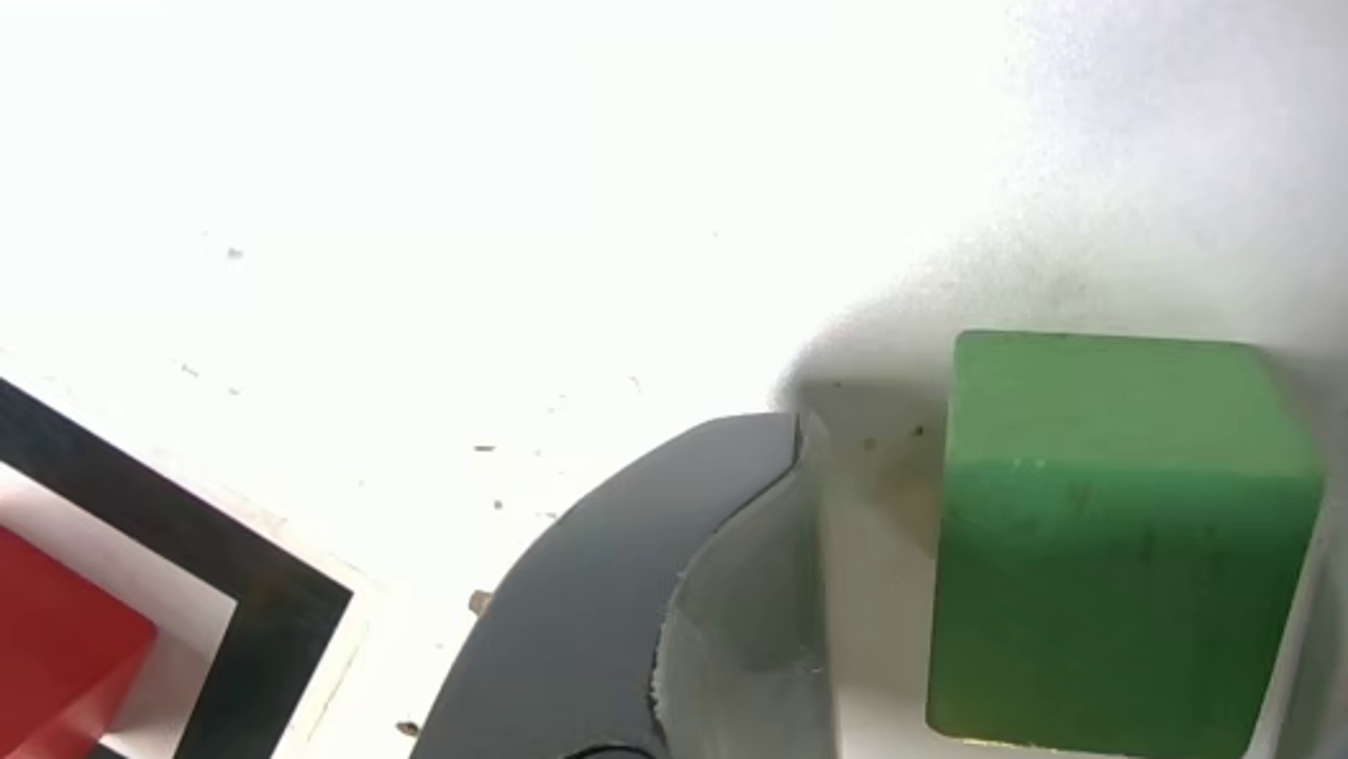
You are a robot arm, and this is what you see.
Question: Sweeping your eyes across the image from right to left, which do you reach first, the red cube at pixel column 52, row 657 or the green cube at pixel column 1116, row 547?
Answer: the green cube

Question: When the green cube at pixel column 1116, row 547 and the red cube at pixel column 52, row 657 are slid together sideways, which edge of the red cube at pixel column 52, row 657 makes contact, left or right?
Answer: right

